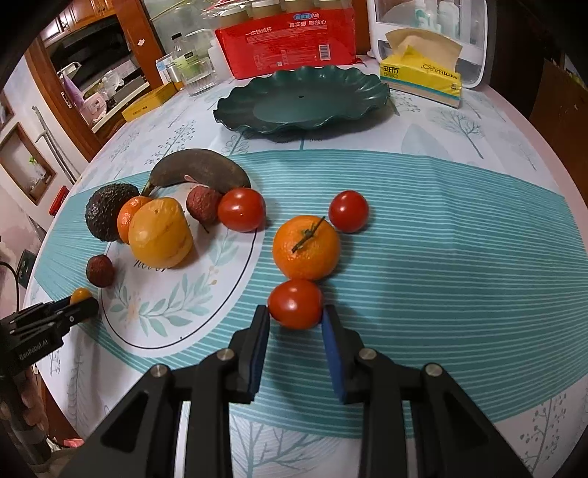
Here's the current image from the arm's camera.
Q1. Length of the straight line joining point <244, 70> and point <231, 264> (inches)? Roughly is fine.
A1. 19 in

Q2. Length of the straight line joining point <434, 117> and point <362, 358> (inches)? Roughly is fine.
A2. 12 in

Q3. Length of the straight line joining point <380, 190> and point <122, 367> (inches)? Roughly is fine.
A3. 10 in

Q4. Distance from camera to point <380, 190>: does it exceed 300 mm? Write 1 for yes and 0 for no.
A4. 0

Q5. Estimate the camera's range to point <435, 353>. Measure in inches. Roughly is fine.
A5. 4 in

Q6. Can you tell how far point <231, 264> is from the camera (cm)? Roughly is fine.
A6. 16 cm

